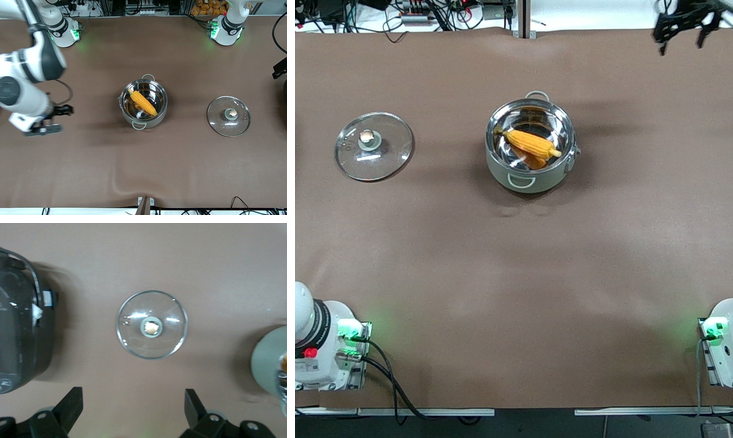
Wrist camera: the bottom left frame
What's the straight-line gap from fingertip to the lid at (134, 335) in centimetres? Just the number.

44.2

